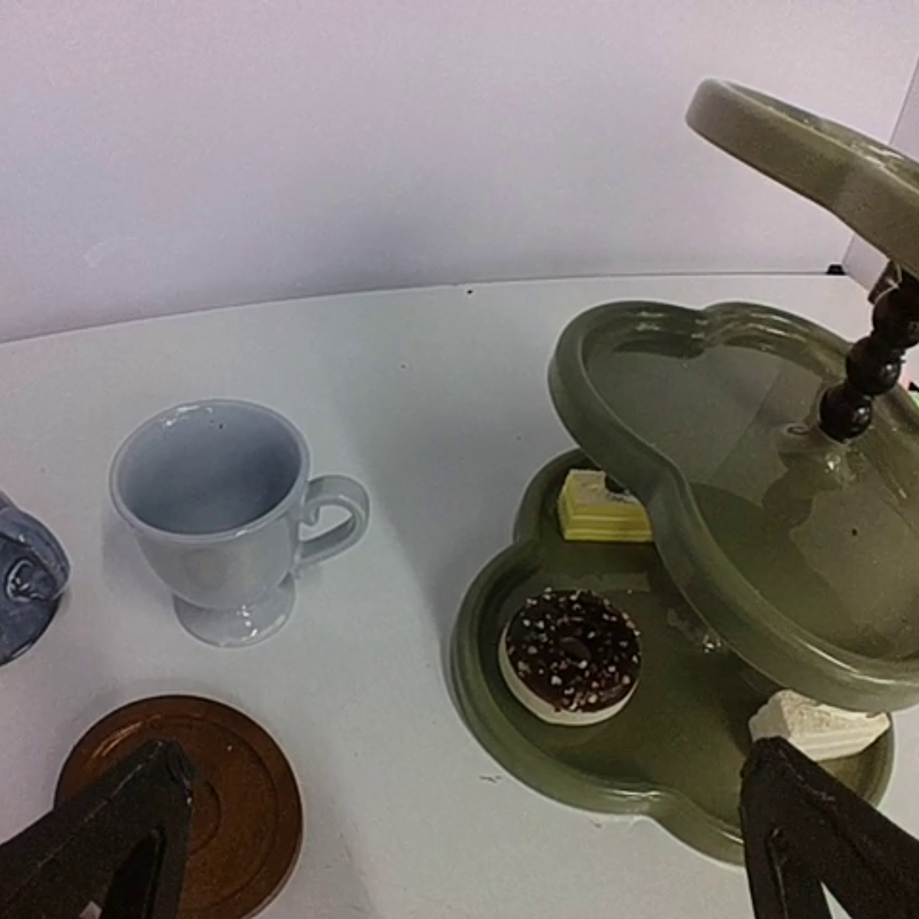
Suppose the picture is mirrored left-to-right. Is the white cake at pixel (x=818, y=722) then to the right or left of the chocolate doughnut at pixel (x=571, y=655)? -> left
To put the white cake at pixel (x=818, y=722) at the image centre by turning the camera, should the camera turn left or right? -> right
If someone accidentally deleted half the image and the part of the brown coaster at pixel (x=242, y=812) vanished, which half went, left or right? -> left
